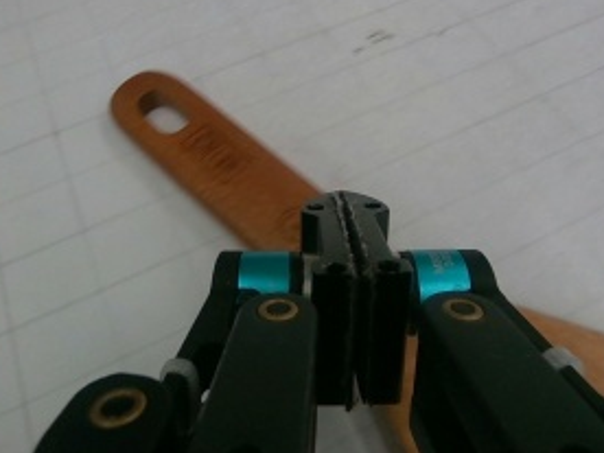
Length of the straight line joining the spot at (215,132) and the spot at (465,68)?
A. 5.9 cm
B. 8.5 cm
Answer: B
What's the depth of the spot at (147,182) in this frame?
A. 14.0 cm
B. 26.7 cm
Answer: A
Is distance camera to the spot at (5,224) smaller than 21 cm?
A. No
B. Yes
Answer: B
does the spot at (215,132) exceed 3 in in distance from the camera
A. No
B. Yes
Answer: B
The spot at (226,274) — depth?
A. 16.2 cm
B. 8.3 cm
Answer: B
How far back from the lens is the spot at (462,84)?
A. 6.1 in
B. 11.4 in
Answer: A
